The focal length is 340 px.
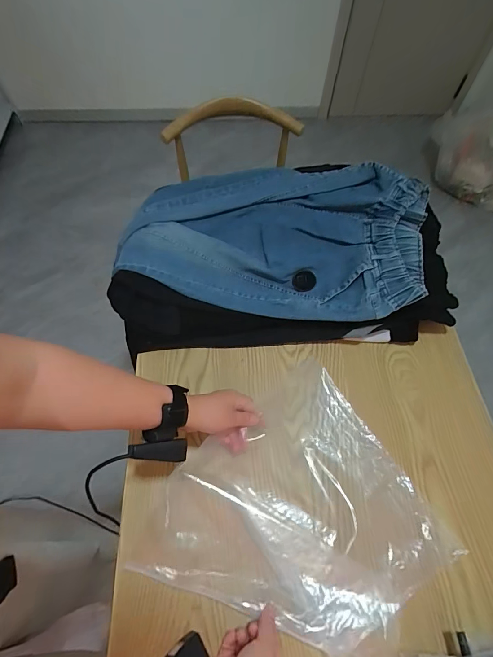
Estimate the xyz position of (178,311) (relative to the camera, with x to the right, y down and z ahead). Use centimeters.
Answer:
(-12.4, -3.2, 62.9)

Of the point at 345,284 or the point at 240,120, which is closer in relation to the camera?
the point at 345,284

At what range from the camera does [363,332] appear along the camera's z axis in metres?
0.615

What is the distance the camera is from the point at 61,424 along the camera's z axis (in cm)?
34.8

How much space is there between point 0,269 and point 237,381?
158.3 centimetres

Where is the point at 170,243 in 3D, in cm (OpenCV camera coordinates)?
(-14.9, -16.7, 67.0)

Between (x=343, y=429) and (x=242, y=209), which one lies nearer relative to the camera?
(x=343, y=429)

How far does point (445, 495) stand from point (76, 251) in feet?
5.802

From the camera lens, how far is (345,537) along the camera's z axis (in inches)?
18.78

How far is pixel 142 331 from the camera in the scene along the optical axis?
2.017 ft

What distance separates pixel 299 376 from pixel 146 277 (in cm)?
33.4

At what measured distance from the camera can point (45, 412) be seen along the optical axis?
320 millimetres

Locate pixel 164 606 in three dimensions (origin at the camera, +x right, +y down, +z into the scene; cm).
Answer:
(-10.6, 35.7, 43.9)

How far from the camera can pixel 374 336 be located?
62.7 centimetres

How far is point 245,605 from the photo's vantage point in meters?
0.429

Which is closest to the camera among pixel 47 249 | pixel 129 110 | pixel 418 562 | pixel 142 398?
pixel 142 398

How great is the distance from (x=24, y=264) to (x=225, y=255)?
1.432 meters

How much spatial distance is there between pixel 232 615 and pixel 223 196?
706mm

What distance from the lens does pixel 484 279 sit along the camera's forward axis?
5.600 feet

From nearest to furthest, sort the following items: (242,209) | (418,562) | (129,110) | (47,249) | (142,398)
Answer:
(142,398)
(418,562)
(242,209)
(47,249)
(129,110)

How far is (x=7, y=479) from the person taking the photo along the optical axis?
112.1 centimetres

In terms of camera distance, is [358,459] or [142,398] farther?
[358,459]

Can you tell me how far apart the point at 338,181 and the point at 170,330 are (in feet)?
1.593
